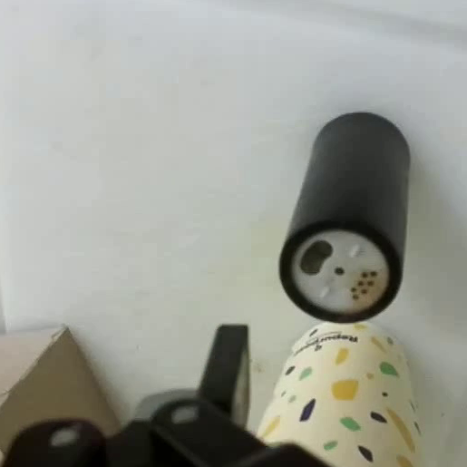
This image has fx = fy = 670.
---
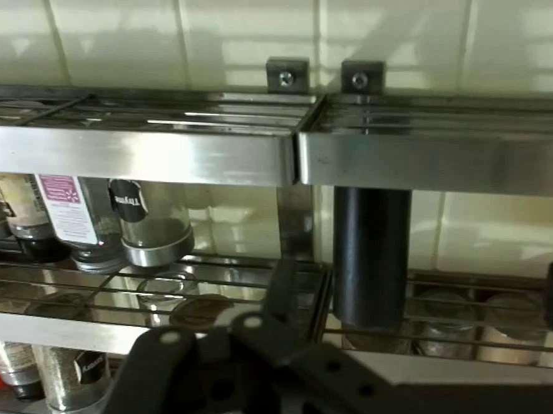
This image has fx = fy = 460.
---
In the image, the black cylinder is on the right.
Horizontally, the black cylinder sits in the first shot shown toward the right.
